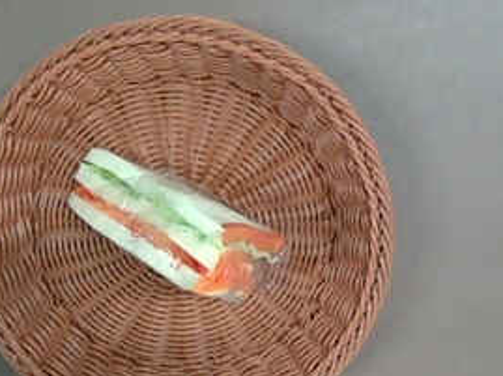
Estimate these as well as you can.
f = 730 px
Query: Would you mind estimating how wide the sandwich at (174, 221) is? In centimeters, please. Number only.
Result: 5.6
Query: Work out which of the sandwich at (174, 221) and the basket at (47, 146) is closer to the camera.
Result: sandwich
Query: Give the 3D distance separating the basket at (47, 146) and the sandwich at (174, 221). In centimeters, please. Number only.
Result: 14.0
